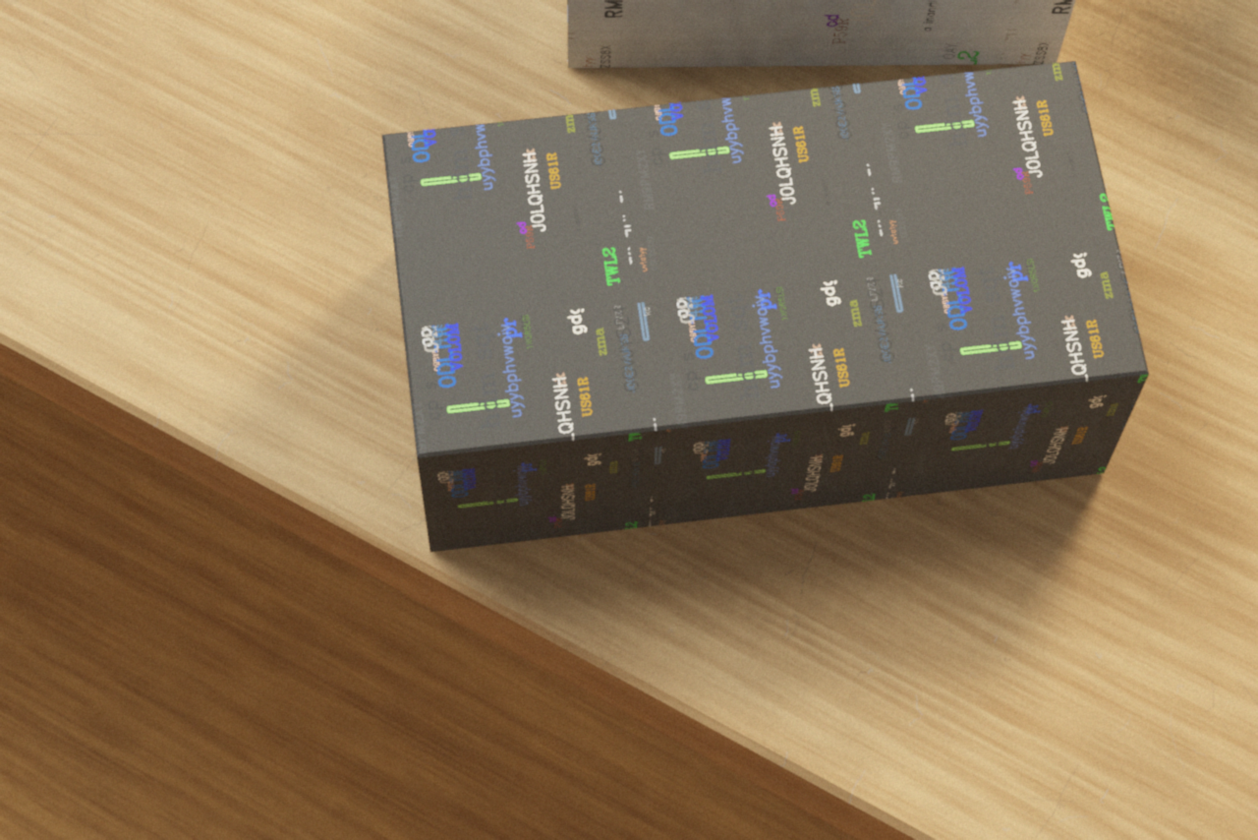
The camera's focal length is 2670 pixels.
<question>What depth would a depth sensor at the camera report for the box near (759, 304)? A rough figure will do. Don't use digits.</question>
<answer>Six hundred sixty-eight millimetres.</answer>
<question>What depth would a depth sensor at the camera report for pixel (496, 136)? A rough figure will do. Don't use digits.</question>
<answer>Six hundred eighty-seven millimetres.</answer>
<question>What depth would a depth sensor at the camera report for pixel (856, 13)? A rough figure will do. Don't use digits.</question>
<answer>Seven hundred forty-seven millimetres.</answer>
